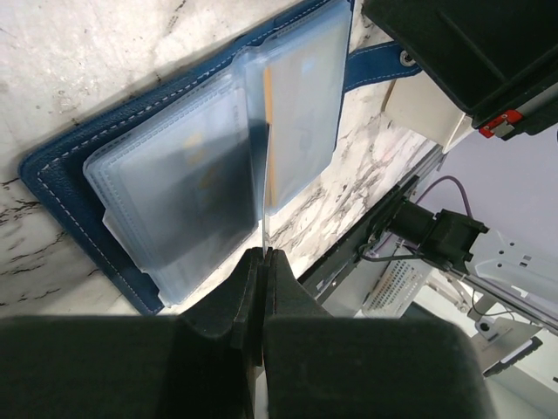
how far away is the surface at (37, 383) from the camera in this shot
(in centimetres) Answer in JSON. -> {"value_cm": 3.0}
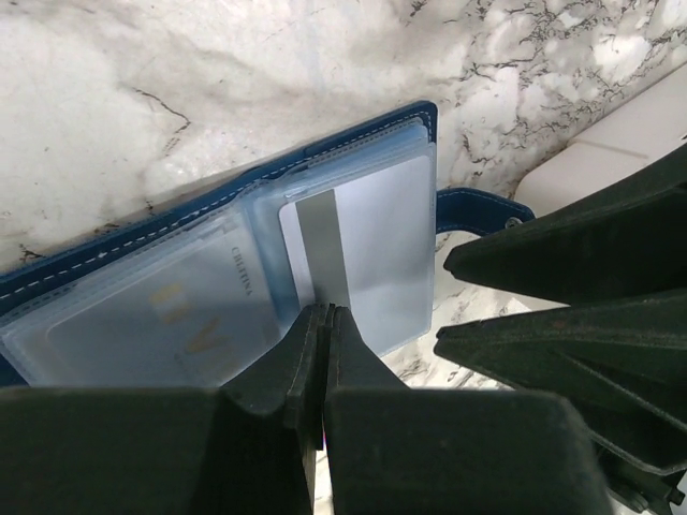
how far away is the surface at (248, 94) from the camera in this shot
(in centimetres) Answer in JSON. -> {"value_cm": 11.2}
